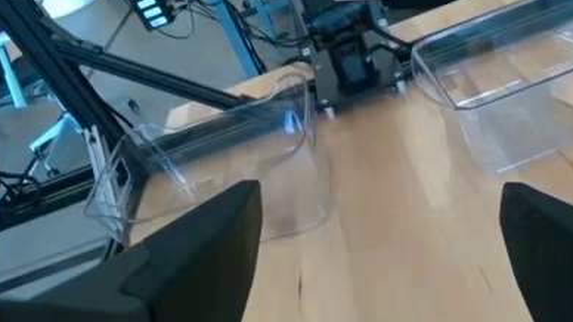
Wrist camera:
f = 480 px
* **real distance the spot at 480,74 to the spot at 479,250:** 286 millimeters
* **camera-to-spot at 208,64 distance:** 2768 millimeters
* **farther item, the spot at 480,74 vs the spot at 270,321:** The spot at 480,74
* **distance from camera to the spot at 485,62:** 617 millimeters
* **the spot at 479,250 range from camera:** 410 millimeters
